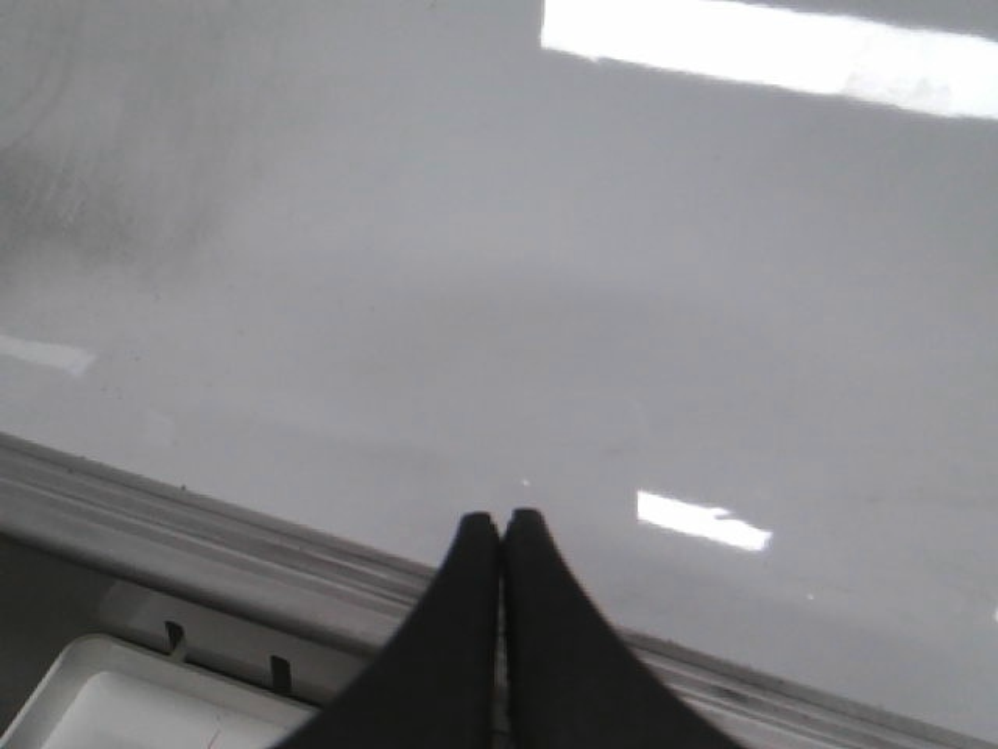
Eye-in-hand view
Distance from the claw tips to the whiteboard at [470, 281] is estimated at 6.7cm.
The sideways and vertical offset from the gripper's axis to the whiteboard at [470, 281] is 0.7cm to the left and 2.9cm up.
